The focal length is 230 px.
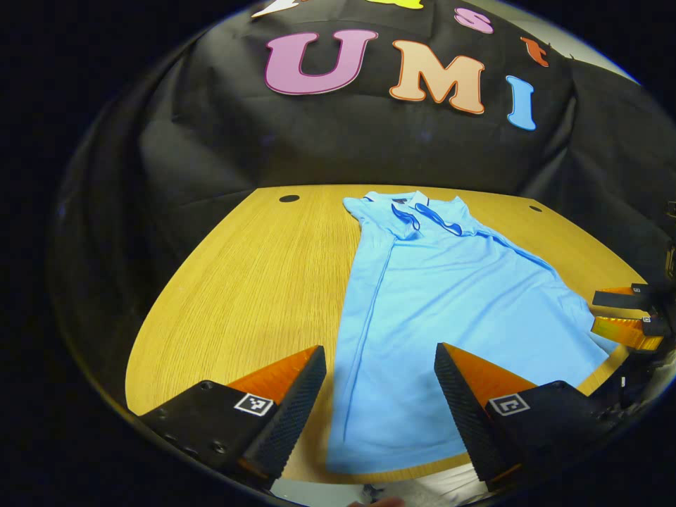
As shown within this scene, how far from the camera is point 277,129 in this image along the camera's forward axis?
21.75 inches

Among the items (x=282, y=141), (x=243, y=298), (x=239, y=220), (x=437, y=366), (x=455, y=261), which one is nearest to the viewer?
(x=437, y=366)

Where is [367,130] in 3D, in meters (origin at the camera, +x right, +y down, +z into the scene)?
(0.066, -0.406, 0.564)

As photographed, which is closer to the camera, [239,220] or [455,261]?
[455,261]

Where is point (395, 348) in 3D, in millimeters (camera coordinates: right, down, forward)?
(53, 106, 198)

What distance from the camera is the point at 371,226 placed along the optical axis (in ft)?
1.33

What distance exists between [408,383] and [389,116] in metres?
0.70

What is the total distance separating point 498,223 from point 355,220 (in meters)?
0.34

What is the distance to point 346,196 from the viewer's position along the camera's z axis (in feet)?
1.91

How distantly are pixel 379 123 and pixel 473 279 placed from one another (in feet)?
1.82

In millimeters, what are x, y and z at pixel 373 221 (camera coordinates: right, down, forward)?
(67, -70, 425)

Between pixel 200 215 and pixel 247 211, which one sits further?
pixel 200 215

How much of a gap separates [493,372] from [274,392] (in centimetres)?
11.2

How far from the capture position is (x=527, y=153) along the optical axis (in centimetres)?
54.3

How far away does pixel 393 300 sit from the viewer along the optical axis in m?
0.25

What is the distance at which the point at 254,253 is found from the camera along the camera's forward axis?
35.5cm

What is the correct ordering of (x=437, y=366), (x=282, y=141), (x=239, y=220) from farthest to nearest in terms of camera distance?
(x=282, y=141) → (x=239, y=220) → (x=437, y=366)

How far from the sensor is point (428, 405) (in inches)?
5.46

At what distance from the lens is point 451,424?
0.379ft

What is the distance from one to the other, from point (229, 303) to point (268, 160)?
53.2 cm

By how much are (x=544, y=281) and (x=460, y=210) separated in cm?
28.7

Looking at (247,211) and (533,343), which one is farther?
(247,211)

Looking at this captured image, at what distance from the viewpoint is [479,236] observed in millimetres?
366
